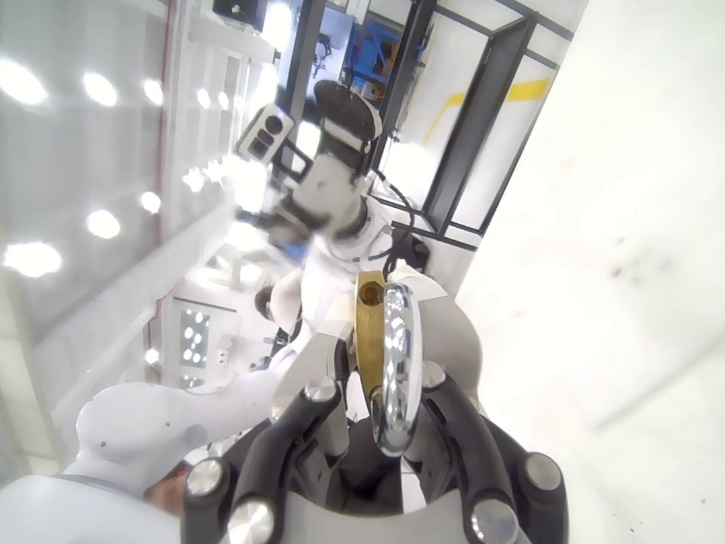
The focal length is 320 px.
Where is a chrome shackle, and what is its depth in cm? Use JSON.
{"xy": [399, 360], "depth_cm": 8.1}
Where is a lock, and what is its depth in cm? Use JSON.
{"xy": [367, 332], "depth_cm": 10.2}
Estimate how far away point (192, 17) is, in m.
3.816
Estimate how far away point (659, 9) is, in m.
0.308
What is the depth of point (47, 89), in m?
2.592
